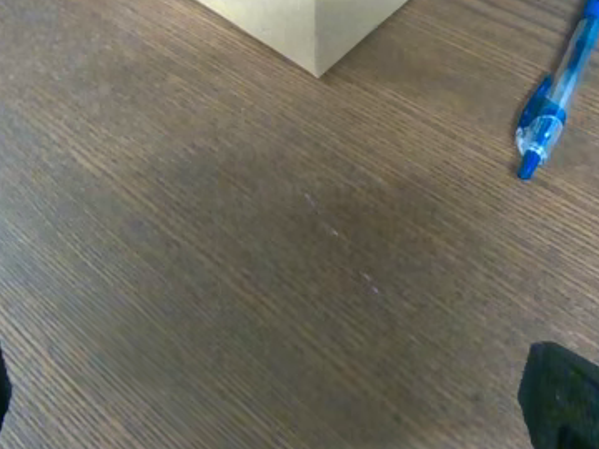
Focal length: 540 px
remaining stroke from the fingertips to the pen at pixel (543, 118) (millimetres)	130
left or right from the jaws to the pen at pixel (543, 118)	right
